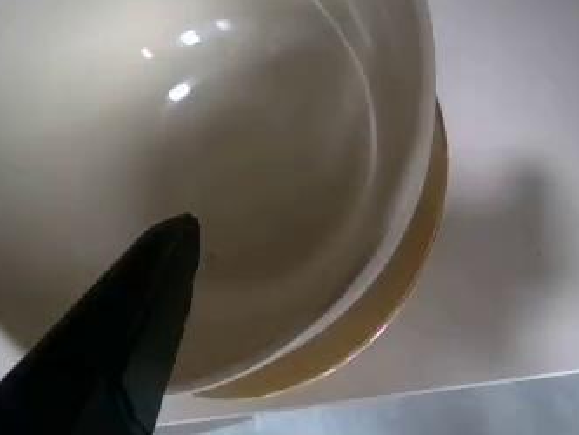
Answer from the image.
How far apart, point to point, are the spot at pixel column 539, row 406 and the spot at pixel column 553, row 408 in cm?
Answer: 1.3 centimeters
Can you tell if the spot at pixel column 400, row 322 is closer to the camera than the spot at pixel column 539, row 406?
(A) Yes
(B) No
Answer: (A) Yes
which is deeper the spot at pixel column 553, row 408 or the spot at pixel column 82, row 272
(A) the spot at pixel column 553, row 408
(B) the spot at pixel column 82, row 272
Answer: (A) the spot at pixel column 553, row 408
